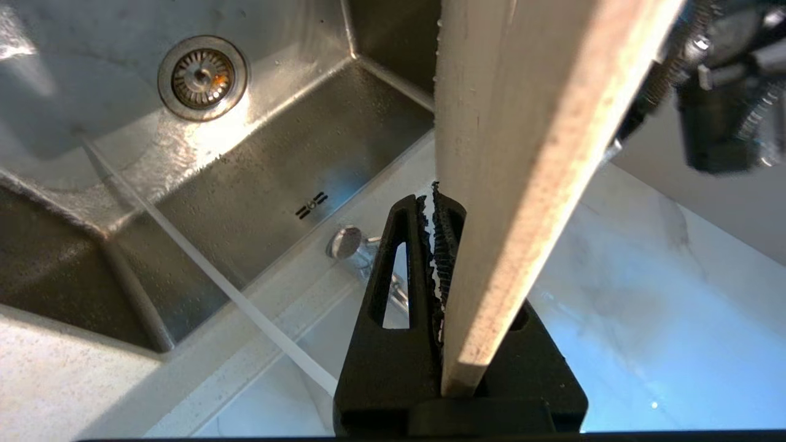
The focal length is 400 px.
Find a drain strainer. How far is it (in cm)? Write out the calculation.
Position in the image: (203, 65)
Opposite edges: (158, 78), (245, 78)
Span in the image = 245 - 158 = 87 px
True span ~ 10.7 cm
Depth = focal length * true span / span in the image = 400 * 10.7 / 87 = 49.2 cm
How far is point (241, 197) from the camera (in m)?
0.536
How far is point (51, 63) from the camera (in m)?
0.373
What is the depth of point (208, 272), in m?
0.502
